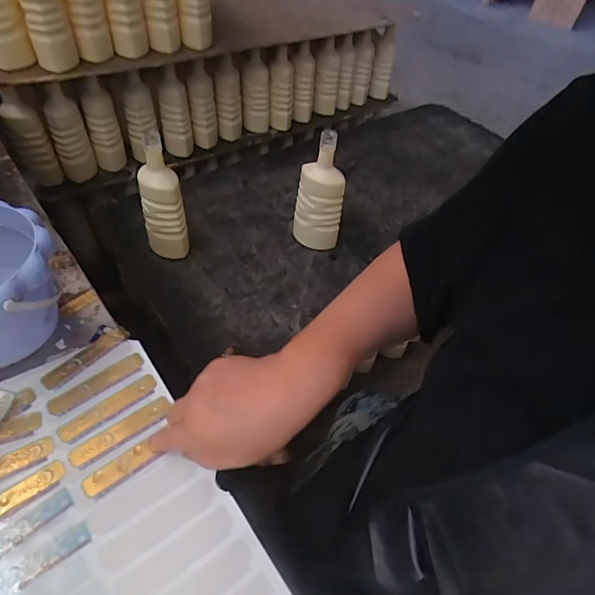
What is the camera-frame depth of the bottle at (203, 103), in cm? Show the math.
Edge pixels: (196, 59), (208, 149)
Real size across the view ~ 24.7 cm
Size in pixels = sqrt((208 - 196)**2 + (149 - 59)**2) = 91 px
Focal length ~ 420 px
Depth = focal length * real size / size in pixels = 420 * 24.7 / 91 = 114.0 cm
